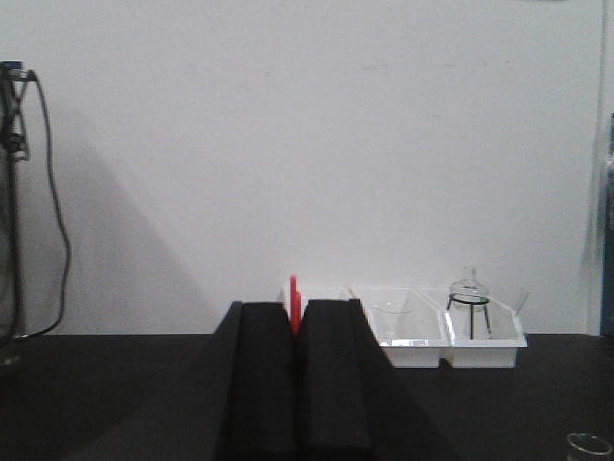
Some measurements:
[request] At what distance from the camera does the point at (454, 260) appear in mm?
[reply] ~1201 mm
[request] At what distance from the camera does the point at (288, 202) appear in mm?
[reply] ~1131 mm
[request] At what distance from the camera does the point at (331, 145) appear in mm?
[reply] ~1126 mm
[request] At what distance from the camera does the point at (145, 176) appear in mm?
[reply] ~1083 mm
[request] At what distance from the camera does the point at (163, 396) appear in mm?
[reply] ~81 mm
